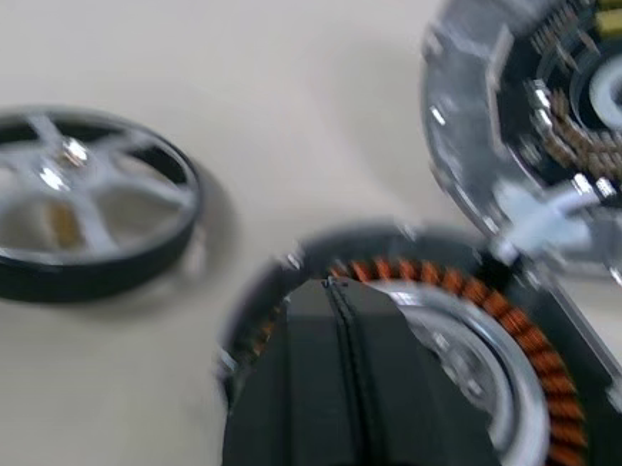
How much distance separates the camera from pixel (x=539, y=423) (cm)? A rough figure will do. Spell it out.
thirteen centimetres
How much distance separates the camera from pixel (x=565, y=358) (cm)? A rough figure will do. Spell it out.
fourteen centimetres
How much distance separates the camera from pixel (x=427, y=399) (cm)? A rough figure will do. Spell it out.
seven centimetres
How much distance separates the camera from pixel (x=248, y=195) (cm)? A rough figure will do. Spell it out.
twenty centimetres
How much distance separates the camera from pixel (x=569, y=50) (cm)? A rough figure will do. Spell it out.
fourteen centimetres
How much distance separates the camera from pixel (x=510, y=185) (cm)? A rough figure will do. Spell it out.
fifteen centimetres
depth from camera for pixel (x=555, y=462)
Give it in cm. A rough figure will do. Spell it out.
thirteen centimetres
